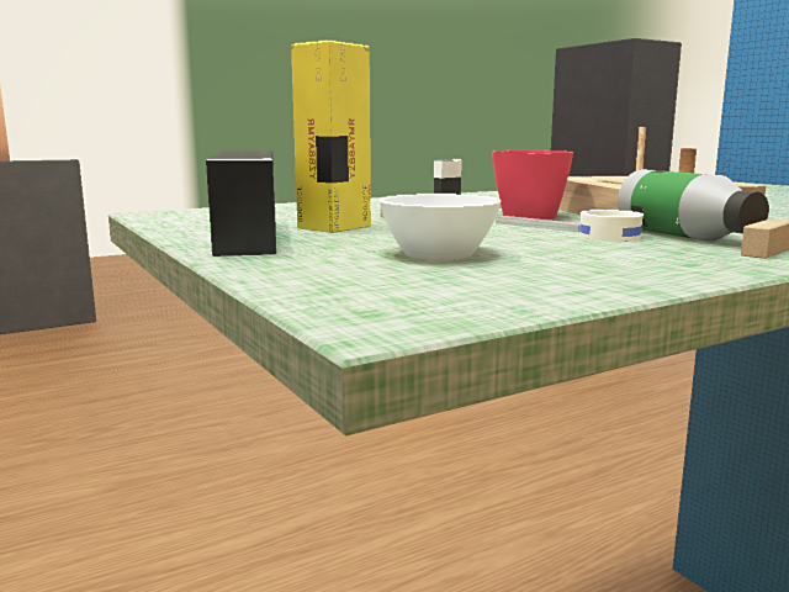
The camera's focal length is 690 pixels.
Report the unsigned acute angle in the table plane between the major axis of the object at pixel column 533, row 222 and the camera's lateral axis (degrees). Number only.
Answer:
42
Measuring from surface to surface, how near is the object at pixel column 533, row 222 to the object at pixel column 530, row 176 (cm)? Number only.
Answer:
2.4
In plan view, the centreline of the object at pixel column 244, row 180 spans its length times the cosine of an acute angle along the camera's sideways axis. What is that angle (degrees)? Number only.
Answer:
80
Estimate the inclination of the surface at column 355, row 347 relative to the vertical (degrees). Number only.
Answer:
90
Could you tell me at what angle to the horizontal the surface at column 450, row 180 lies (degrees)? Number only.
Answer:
90
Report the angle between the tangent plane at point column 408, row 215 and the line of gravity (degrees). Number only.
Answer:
16
